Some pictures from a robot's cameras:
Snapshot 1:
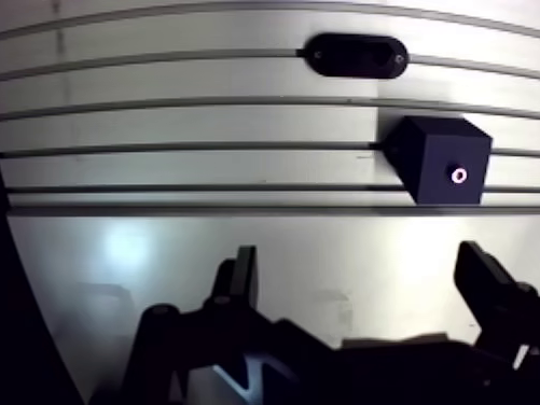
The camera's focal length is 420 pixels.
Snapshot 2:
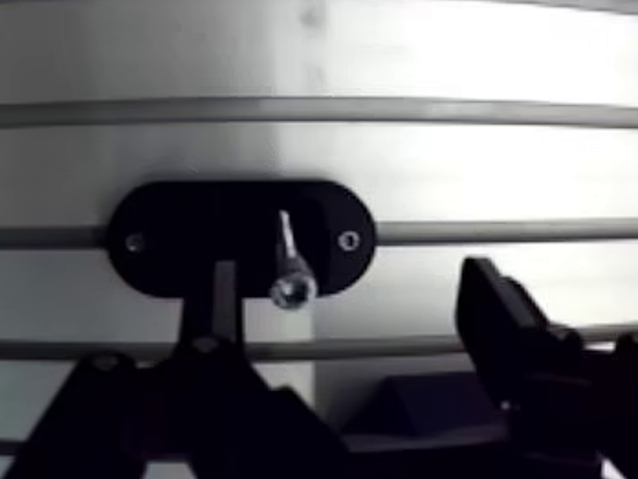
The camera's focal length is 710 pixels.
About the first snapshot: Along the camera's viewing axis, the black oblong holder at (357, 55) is 38.8 cm out.
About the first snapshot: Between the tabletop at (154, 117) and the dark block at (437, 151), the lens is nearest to the dark block.
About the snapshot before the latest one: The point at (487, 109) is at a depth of 42.3 cm.
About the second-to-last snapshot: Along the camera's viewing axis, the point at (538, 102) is 41.0 cm out.
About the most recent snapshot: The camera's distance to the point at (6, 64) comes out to 24.9 cm.
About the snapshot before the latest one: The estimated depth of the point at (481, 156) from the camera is 37.2 cm.
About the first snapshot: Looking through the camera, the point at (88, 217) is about 47.2 cm away.
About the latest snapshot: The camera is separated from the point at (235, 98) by 26.5 cm.
